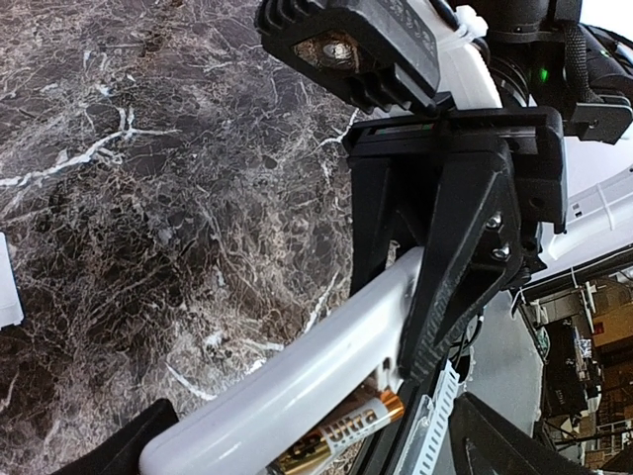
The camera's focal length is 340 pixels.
Input: Give the range difference of the spot at (281, 287) relative to the spot at (129, 255). Answer in cm.
Output: Around 7.3cm deeper.
Input: depth of the spot at (17, 224)
Answer in cm.
Output: 15.7cm.
Input: Please report the distance between the lens and the spot at (485, 337). Answer in cm.
Output: 49.9cm from the camera.
Input: How far off is the spot at (129, 431) from whoever took this picture, in cm?
Output: The spot at (129, 431) sits about 6.9cm away.
Input: How far would I have to move to get from the spot at (596, 326) to the spot at (129, 255) in a straight line, in cm?
Output: Roughly 501.8cm.
